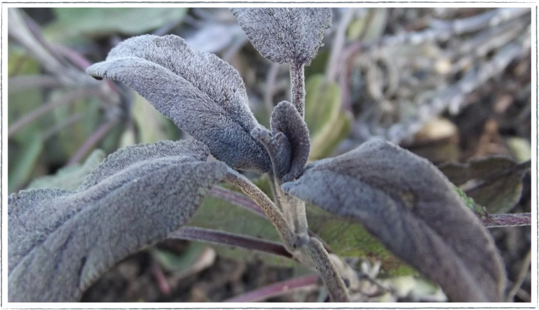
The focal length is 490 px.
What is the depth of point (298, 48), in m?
0.10
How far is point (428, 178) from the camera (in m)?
0.08
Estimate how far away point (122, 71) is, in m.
0.09
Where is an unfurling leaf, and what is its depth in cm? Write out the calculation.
Location: (409, 217)
Endpoints: (320, 160), (504, 284)
Size in the image = √((504 − 320)² + (284 − 160)²) = 222 px
Actual size ≈ 3.6 cm
Depth = focal length × actual size / size in the image = 490 × 3.6 / 222 = 7.9 cm
